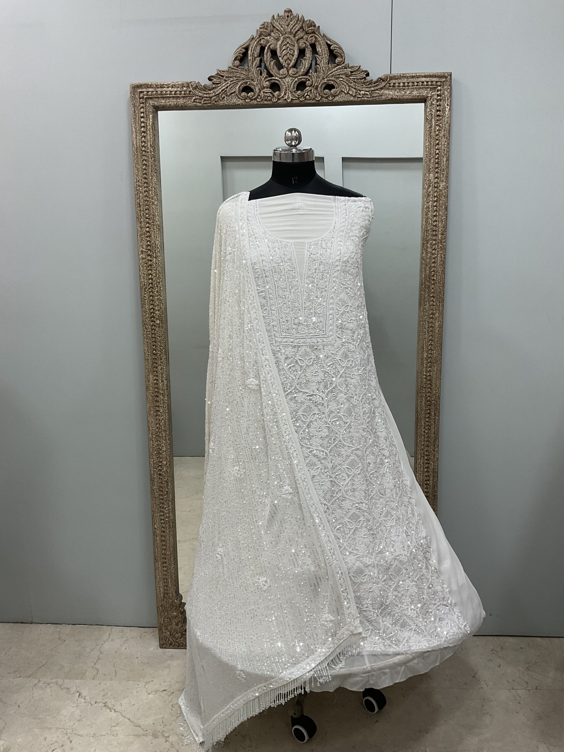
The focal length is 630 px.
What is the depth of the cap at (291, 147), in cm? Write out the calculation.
Edge pixels: (272, 151), (314, 151)
Real size ≈ 10.4 cm
Size in the image = 314 − 272 = 42 px
Depth = focal length × real size / size in the image = 630 × 10.4 / 42 = 156.0 cm
